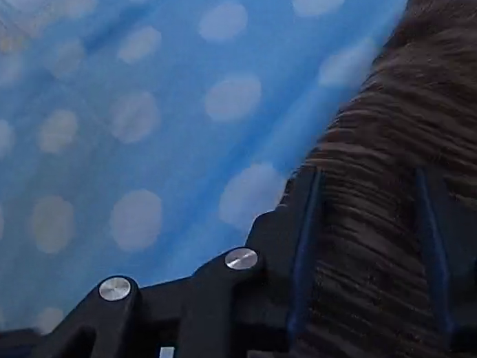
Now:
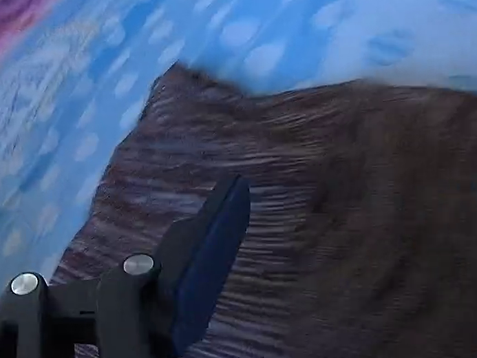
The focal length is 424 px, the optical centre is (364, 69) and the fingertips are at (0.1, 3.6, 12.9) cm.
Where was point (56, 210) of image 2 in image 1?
[153, 108]
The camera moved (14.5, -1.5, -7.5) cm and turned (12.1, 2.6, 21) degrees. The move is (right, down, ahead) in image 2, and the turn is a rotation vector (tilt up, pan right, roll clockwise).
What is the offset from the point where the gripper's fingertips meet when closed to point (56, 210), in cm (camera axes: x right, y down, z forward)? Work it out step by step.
Same point in image 1: (153, 108)
Lens distortion: too large to triangulate
Depth ≈ 24.1 cm
Right of the camera ≈ -23.1 cm
Down from the camera ≈ 10.5 cm
Offset = (right, down, depth) − fingertips = (-23.1, 10.5, 24.1) − (0.1, 3.6, 12.9) = (-23.2, 6.9, 11.2) cm
Would closing now pinch that exact spot? no
